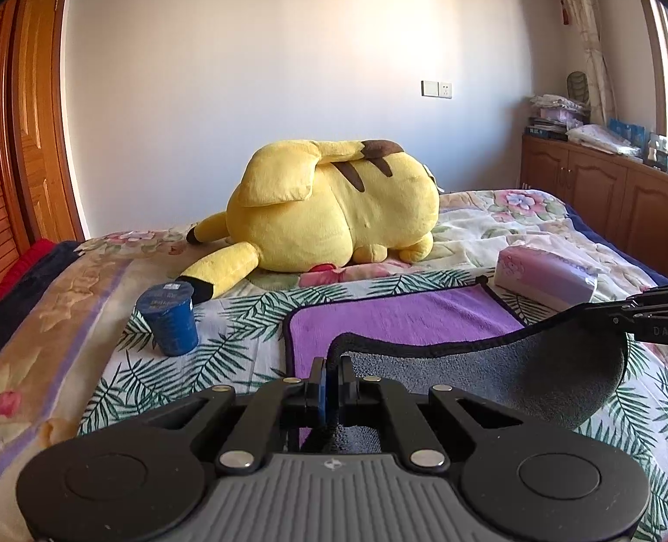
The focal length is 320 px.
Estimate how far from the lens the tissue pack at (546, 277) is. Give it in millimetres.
approx. 376 millimetres
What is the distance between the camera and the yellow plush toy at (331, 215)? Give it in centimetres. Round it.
approx. 52 centimetres
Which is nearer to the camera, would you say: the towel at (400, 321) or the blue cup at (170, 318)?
the blue cup
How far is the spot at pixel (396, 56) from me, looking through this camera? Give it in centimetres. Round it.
approx. 131 centimetres
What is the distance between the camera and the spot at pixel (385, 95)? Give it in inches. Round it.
approx. 55 inches
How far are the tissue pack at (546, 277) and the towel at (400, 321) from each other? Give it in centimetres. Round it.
approx. 22 centimetres
